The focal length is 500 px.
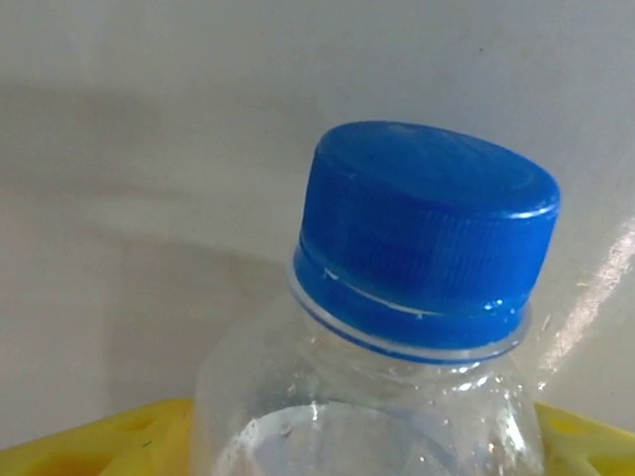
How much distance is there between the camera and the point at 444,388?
0.071 m

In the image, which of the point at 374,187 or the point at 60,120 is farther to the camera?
the point at 60,120

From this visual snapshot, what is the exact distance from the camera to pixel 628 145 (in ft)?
0.249

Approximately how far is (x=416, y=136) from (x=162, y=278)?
59mm

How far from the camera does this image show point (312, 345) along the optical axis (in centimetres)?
7.2

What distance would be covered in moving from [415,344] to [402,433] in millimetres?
13

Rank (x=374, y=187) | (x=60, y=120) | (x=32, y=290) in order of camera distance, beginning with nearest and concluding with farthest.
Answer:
(x=374, y=187) < (x=60, y=120) < (x=32, y=290)

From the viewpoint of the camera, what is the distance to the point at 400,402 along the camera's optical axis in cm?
6.9

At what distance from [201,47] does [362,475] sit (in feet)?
0.218

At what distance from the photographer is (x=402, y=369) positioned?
2.76 inches

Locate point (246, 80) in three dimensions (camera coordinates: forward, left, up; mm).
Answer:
(79, 11, 25)

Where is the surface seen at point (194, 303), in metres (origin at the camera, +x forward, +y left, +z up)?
(0.105, 0.025, -0.014)

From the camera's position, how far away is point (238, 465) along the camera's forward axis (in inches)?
2.63

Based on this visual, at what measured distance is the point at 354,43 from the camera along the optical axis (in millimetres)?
74

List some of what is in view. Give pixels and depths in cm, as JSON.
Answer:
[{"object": "blue-capped bottle", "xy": [424, 241], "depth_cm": 6.0}]

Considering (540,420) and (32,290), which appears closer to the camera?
(540,420)

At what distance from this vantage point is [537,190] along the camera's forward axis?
2.51 inches

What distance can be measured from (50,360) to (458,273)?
4.03 inches
